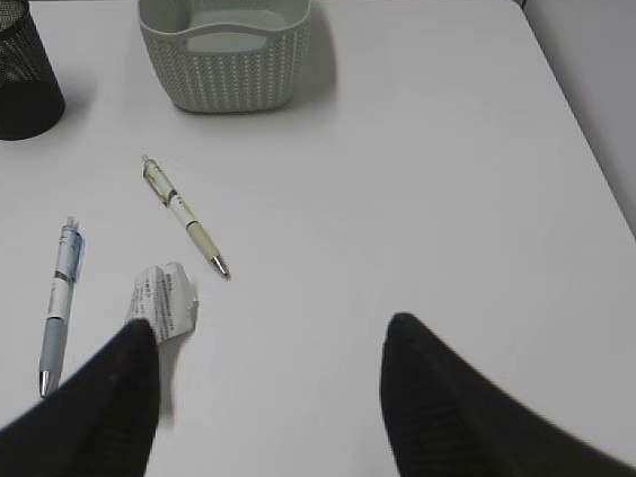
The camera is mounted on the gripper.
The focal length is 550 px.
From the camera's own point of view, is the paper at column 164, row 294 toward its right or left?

left

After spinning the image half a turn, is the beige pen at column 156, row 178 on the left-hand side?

no

